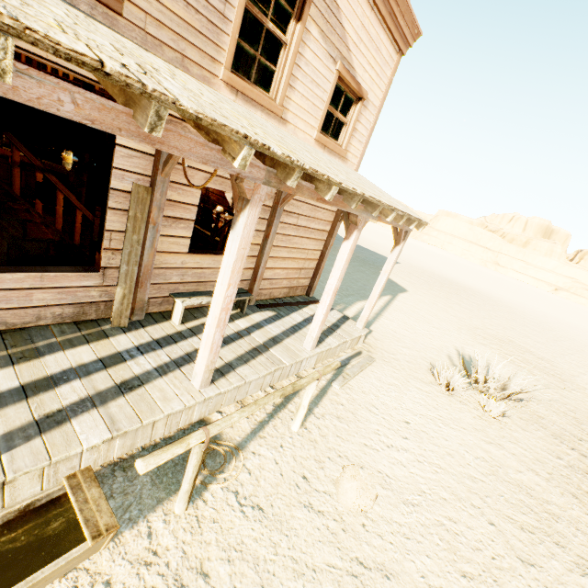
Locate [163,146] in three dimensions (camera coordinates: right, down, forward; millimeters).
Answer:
(-925, -1042, 2078)

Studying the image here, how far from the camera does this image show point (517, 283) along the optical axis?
6531cm

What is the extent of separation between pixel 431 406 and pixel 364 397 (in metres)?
1.63

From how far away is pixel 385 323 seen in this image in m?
9.93

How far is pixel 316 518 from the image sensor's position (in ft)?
10.4

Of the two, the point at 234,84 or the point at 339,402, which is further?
the point at 339,402

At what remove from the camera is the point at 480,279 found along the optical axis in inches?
1635

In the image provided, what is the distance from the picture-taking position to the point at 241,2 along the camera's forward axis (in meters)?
3.79

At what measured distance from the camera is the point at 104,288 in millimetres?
4223

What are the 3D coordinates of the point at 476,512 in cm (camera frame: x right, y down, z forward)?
(247, 295, 398)

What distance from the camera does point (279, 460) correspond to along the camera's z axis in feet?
12.1

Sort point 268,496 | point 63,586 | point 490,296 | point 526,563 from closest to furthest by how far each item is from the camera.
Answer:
point 63,586
point 268,496
point 526,563
point 490,296

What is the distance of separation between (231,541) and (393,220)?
5279mm

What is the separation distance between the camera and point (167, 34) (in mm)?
3410

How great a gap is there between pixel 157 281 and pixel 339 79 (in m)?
5.15

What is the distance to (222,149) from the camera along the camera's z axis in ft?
7.89

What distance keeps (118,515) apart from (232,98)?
518 cm

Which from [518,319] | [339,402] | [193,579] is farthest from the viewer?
[518,319]

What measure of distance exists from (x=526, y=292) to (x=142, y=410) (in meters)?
61.6

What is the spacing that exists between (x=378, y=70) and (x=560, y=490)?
345 inches

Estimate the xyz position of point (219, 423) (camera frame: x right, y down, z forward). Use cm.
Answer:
(-67, 115, 262)

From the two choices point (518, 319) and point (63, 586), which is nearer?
point (63, 586)

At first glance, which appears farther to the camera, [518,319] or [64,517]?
[518,319]
